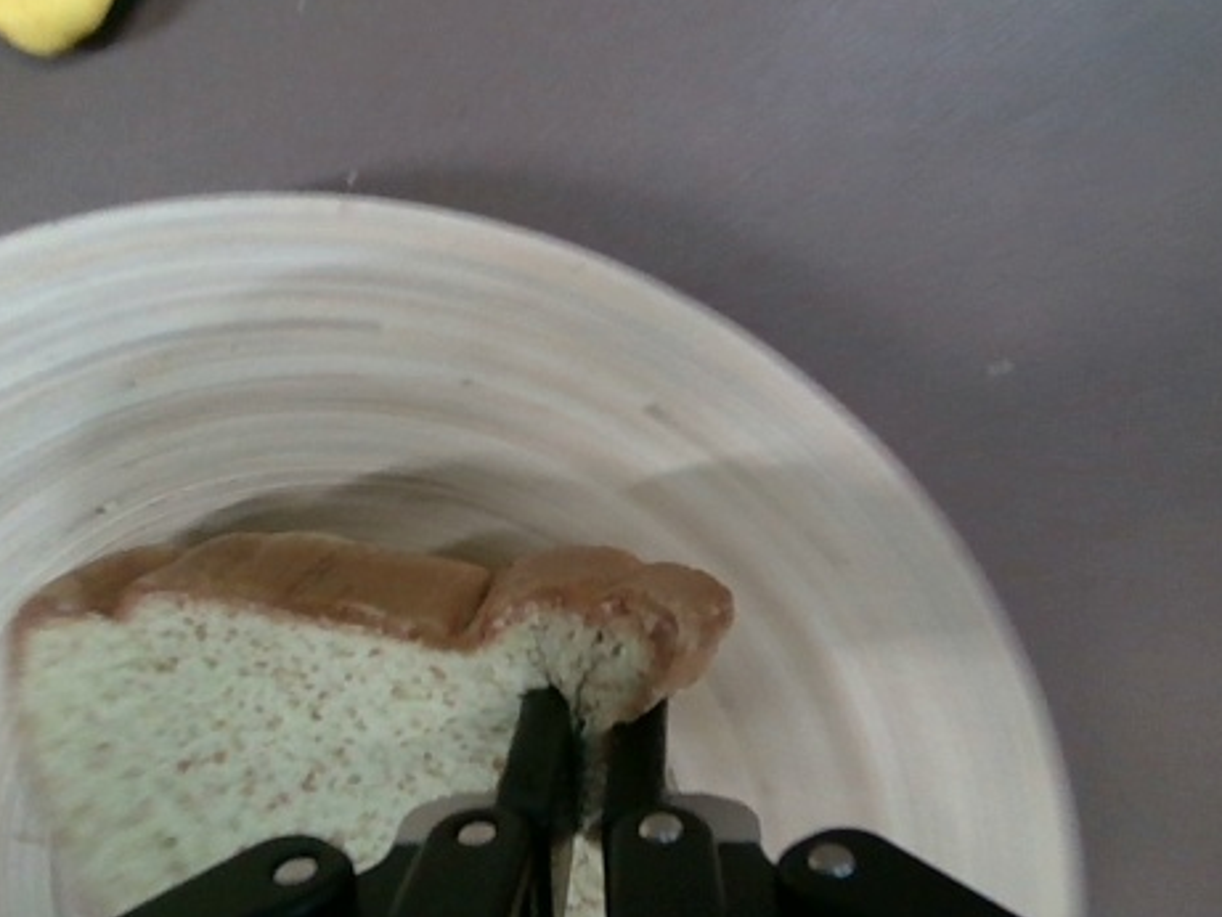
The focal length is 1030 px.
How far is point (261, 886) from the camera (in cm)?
10.6
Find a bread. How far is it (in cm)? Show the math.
Position in the image: (234, 690)
Edge pixels: (25, 751), (729, 612)
Apparent size = √((729 - 25)² + (751 - 612)²) = 718 px
True size ≈ 12.0 cm
Depth = focal length · true size / apparent size = 1030 · 12.0 / 718 = 17.2 cm
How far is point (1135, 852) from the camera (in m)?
0.25
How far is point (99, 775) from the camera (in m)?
0.17
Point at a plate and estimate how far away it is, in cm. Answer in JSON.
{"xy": [398, 372], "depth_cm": 19.2}
